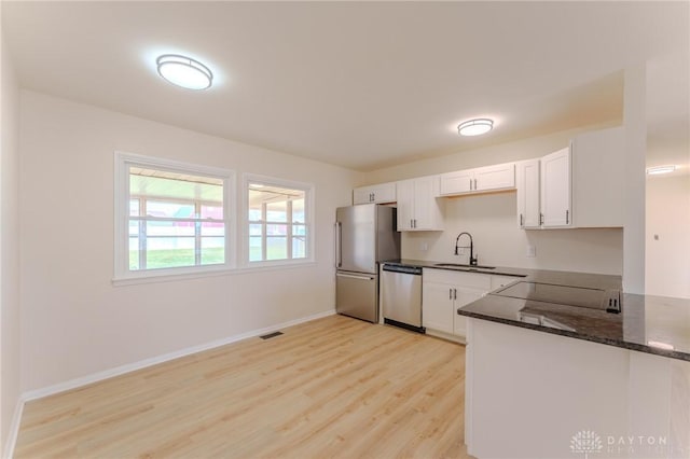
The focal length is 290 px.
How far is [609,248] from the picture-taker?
3004 mm

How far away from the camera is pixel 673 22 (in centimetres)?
156

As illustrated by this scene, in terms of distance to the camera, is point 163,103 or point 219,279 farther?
point 219,279

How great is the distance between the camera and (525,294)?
2.12 metres

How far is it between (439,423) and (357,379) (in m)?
0.82

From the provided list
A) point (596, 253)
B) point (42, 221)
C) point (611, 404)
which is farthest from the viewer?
point (596, 253)

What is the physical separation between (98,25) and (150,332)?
8.64ft

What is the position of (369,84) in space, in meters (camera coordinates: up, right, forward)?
(1.13, 0.19, 2.24)

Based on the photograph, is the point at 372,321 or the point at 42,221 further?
the point at 372,321

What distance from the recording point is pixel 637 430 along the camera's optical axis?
1.22 meters

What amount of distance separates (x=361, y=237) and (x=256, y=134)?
2.10 metres

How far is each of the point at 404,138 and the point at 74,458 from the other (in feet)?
12.7

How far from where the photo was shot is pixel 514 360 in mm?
1543

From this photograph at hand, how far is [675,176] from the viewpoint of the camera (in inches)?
205

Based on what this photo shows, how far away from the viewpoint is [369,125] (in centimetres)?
309

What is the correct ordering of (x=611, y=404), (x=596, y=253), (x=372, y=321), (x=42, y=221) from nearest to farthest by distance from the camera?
(x=611, y=404), (x=42, y=221), (x=596, y=253), (x=372, y=321)

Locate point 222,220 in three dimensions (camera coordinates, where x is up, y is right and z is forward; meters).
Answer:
(0.11, -1.52, 3.54)

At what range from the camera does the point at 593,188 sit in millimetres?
2402

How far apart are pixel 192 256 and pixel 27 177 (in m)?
1.49

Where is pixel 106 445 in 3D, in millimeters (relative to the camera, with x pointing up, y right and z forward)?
(-1374, -1518, 1816)

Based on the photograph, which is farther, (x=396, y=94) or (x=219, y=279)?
(x=219, y=279)

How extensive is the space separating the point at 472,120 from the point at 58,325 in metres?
4.25

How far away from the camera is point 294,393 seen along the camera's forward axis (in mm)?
2395
